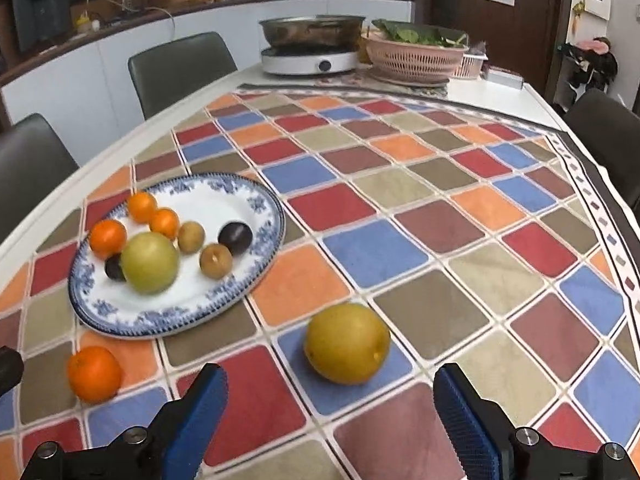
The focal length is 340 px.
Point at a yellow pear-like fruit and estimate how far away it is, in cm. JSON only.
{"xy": [346, 343], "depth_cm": 17.8}
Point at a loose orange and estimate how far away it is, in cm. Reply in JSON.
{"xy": [95, 373], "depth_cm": 17.2}
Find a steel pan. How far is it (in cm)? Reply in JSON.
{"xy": [312, 39], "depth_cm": 62.2}
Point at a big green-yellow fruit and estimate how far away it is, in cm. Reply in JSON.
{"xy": [150, 263], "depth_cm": 23.0}
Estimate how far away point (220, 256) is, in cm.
25.0
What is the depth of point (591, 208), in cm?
34.5
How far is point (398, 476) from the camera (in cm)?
16.2
